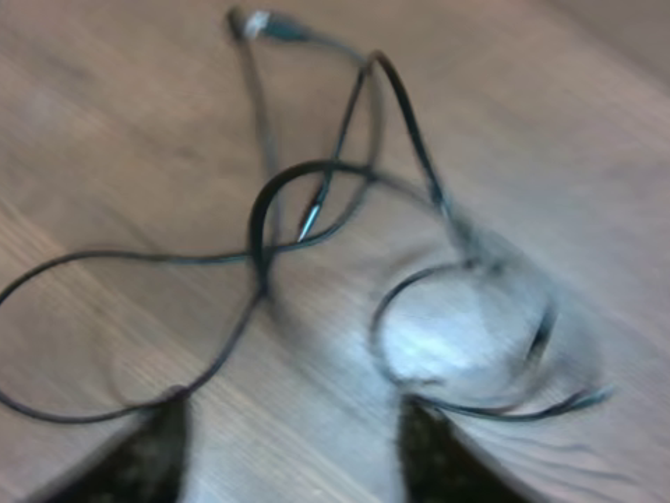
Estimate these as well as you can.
[request] Estimate the real-world distance between the spot at pixel (212,129) and the spot at pixel (575,359). [inches] Just the number.
[reply] 12.7
[request] how far is it the spot at pixel (193,239) to the spot at pixel (519,305)
[inches] Just the number.
[reply] 9.8
[request] How far is the spot at pixel (535,438) to the spot at pixel (243,186)? [inches] Just the number.
[reply] 11.2
[request] Estimate depth: the spot at pixel (575,359). [inches] Just the number.
[reply] 13.6
[request] camera to the spot at pixel (519,305) distance pls
[inches] Just the number.
[reply] 13.6
[request] Guess how far the spot at pixel (193,239) is from the lens. [inches] Just the number.
[reply] 13.4
[request] Camera distance of the spot at pixel (243,186)? [inches] Just the number.
[reply] 13.5
[request] 6 in — is the spot at pixel (212,129) closer than that to the camera? Answer yes or no.
[reply] No
